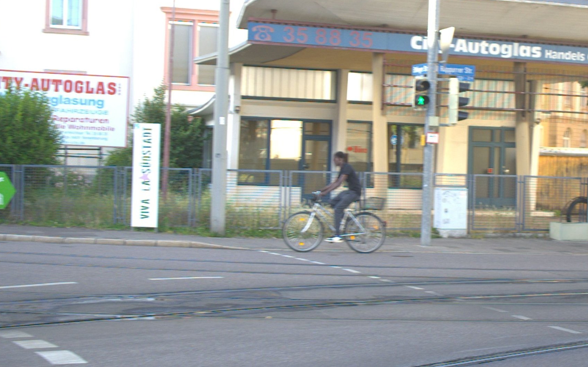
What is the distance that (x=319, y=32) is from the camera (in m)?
23.8

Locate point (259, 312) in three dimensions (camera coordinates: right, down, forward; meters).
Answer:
(-0.34, 1.27, 11.71)

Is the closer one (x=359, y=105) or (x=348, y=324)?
(x=348, y=324)

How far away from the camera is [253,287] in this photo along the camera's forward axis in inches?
548

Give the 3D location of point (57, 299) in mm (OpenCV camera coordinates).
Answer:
(-2447, 1188, 12248)

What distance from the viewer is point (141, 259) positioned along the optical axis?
17.1 m

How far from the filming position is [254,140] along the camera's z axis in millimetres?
38007

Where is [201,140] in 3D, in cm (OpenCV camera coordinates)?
(-284, -132, 3629)

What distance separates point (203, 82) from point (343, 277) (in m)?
27.5

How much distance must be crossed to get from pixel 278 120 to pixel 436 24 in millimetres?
11431

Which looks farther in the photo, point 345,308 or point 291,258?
point 291,258

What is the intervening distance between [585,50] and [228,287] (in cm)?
1445

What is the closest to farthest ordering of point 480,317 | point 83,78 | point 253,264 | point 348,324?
point 348,324, point 480,317, point 253,264, point 83,78

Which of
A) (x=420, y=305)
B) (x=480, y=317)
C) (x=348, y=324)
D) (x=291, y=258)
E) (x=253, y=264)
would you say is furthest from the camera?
(x=291, y=258)

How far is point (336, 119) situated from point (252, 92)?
9.16 feet

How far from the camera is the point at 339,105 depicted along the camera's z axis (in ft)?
117

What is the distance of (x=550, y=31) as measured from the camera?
82.9 ft

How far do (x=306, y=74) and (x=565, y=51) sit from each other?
36.6 feet

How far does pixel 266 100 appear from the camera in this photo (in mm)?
34911

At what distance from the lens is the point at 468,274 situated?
16.5m

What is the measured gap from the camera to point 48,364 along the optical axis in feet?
26.8

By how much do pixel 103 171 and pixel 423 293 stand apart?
2896 cm

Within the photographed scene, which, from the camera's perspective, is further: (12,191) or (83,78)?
(83,78)
